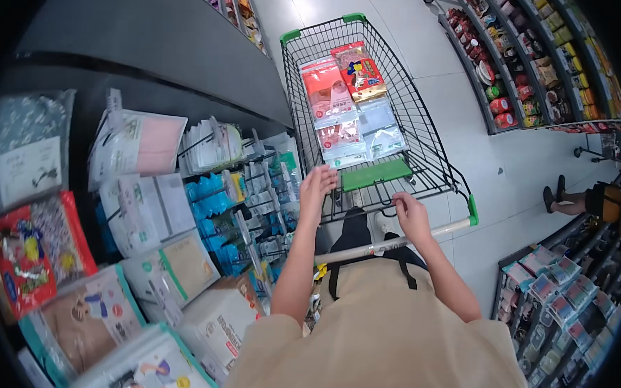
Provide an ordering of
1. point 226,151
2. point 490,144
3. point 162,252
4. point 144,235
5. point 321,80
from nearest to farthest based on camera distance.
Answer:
point 144,235, point 162,252, point 226,151, point 321,80, point 490,144

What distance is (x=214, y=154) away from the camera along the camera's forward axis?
0.70 meters

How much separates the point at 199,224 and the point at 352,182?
1.988ft

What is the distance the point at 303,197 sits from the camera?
517mm

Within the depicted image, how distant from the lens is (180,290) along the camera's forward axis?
470 mm

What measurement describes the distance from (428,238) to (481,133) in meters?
1.45

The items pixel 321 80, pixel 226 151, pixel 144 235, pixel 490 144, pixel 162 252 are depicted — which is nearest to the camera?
pixel 144 235

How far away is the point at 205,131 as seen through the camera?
65.3 cm

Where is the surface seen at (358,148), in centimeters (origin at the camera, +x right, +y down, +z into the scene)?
(22.7, -21.4, 99.0)

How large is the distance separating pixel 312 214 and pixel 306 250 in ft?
0.28

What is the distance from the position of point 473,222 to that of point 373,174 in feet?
1.40

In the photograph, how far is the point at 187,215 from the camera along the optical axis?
56.5cm

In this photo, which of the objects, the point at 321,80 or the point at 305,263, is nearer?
the point at 305,263

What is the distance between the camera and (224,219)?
0.82 m

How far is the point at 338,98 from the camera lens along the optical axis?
910mm

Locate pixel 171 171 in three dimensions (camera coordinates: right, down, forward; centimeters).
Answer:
(-44.3, -7.6, 58.6)

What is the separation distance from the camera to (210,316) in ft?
1.45

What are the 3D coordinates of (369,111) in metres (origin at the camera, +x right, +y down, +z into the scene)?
(0.272, -0.384, 0.926)

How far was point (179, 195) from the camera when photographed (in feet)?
1.83

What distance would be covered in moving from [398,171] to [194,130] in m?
0.75

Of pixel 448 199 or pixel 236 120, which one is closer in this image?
pixel 236 120

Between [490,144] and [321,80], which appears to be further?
[490,144]

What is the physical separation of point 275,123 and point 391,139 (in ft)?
2.00
